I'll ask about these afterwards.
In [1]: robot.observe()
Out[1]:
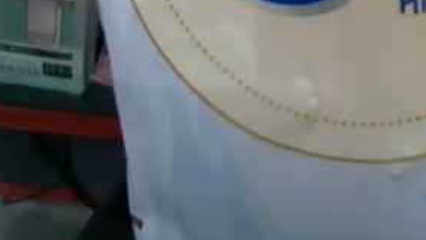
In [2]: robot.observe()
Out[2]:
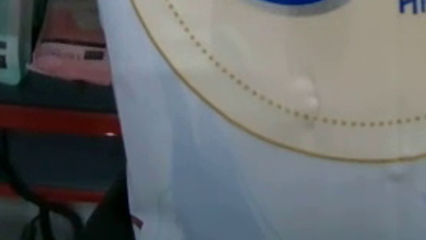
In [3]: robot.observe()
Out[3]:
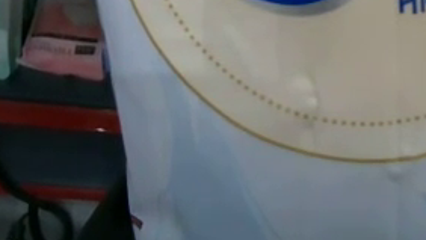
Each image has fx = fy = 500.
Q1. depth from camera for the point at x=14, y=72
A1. From the viewpoint of this photo, the point at x=14, y=72 is 77.0 cm away.

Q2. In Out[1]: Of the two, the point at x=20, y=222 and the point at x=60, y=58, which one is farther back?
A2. Out of the point at x=20, y=222 and the point at x=60, y=58, the one further from the camera is the point at x=20, y=222.

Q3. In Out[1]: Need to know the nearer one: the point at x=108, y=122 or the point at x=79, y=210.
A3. Between the point at x=79, y=210 and the point at x=108, y=122, the nearer to the camera turns out to be the point at x=108, y=122.

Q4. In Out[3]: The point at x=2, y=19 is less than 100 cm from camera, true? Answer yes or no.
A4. Yes.

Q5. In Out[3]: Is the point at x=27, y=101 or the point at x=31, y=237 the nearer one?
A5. Between the point at x=27, y=101 and the point at x=31, y=237, the lens is nearest to the point at x=27, y=101.

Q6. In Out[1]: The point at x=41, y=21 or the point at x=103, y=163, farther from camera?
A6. As for the point at x=41, y=21 and the point at x=103, y=163, the farther away is the point at x=103, y=163.

